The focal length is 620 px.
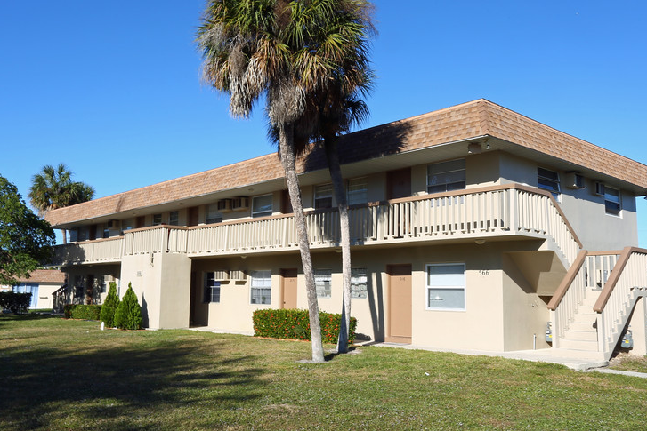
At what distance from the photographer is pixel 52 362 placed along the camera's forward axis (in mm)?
13961

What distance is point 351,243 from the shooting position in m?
17.7

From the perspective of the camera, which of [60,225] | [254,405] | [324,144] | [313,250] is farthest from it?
[60,225]

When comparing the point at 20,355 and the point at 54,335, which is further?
the point at 54,335

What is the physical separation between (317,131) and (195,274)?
1349cm

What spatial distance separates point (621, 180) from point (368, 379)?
13054 mm

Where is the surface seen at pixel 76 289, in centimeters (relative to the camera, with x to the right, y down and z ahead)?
(-1464, 438, 3698)

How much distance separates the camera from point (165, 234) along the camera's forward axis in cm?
2446

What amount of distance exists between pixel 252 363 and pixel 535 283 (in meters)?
8.06

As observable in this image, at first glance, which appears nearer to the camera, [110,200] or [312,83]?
[312,83]

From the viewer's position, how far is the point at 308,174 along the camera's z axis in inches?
781

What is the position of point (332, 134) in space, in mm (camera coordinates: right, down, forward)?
(228, -2047, 15647)

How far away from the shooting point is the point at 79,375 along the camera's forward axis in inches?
468

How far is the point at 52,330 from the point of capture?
23836 millimetres

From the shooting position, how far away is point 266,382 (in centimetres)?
1111

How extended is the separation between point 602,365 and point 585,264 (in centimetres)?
330

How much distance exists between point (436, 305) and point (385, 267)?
214 centimetres

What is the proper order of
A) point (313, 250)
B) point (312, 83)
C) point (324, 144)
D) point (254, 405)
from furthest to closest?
point (313, 250) → point (324, 144) → point (312, 83) → point (254, 405)

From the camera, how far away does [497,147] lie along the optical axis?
51.9 ft

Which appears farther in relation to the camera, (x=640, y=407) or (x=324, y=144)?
(x=324, y=144)

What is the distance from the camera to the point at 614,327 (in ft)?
46.9

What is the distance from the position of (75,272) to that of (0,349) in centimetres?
2171

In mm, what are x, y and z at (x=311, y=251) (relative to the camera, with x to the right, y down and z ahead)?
(-403, 1161, 20290)
